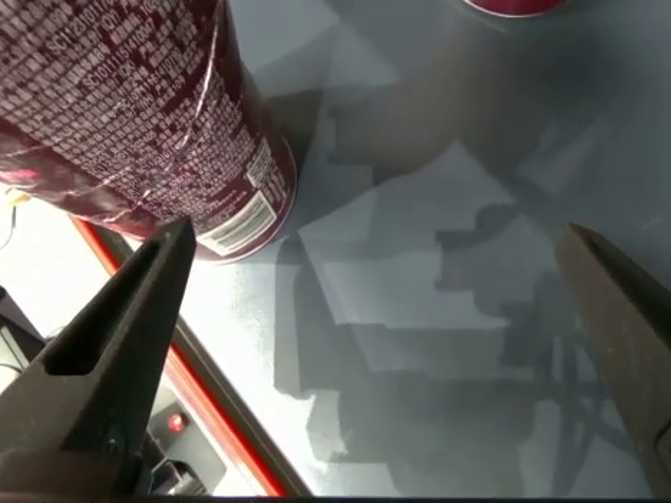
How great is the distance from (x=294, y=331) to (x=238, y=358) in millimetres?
25

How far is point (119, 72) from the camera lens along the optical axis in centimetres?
8.0

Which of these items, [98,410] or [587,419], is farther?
[587,419]

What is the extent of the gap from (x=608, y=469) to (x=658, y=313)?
0.399ft

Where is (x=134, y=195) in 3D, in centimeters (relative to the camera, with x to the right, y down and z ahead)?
(-4.9, -1.4, 11.6)

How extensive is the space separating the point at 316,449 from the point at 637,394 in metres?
0.123

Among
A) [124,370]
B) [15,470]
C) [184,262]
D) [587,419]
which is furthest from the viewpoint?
[587,419]

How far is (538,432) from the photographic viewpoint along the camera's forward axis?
178 millimetres

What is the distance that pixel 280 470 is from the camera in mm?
179

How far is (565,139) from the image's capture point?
0.664 ft

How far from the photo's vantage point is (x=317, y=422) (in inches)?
7.11

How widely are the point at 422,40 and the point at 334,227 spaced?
0.323ft

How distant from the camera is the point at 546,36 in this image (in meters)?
0.213

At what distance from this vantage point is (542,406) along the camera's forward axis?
0.180 meters

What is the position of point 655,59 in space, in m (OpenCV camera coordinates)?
(0.149, -0.089, 0.210)

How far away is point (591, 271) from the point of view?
0.335 feet

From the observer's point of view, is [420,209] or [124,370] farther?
[420,209]

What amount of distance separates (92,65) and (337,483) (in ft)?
0.527

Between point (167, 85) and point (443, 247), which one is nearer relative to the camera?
point (167, 85)

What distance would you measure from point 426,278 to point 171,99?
12.7cm

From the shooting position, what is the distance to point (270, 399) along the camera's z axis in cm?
18.4

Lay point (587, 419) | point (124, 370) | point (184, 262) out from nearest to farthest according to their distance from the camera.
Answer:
1. point (124, 370)
2. point (184, 262)
3. point (587, 419)

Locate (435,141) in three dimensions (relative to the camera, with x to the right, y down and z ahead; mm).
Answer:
(44, -48, 203)
